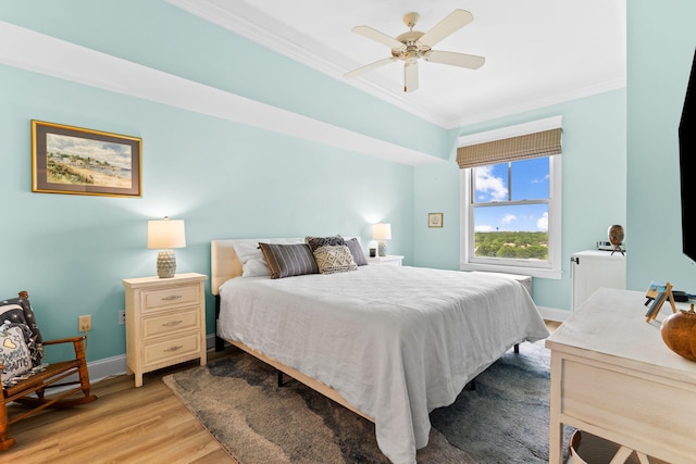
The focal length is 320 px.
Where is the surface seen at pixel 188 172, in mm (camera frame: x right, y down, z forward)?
(-1488, -559, 2969)

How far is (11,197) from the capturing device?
2166 mm

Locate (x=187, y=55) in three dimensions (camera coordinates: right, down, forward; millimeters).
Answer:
(-1199, -1317, 2377)

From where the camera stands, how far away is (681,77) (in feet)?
5.52

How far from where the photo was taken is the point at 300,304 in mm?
2086

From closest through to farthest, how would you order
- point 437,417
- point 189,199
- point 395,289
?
point 437,417 < point 395,289 < point 189,199

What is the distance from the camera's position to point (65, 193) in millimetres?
2363

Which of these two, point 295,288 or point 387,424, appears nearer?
point 387,424

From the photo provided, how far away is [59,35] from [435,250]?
4765 millimetres

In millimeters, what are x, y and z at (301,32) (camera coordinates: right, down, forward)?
(-397, -1718, 2729)

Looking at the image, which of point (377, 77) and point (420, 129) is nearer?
point (377, 77)

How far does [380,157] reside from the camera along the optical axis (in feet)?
15.8

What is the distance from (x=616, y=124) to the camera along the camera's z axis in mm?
3512

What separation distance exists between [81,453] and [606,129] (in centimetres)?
523

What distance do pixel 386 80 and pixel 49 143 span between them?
3.11 meters

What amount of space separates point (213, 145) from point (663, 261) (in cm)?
351

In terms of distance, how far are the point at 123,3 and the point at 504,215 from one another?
15.1 ft

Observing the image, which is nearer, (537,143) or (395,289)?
(395,289)

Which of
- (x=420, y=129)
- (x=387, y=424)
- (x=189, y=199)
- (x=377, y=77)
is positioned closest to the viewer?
(x=387, y=424)

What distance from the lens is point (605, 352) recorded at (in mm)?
848

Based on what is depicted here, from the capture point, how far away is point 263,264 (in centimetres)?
309

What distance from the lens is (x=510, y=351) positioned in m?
2.96

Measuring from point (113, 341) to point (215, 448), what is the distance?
59.5 inches
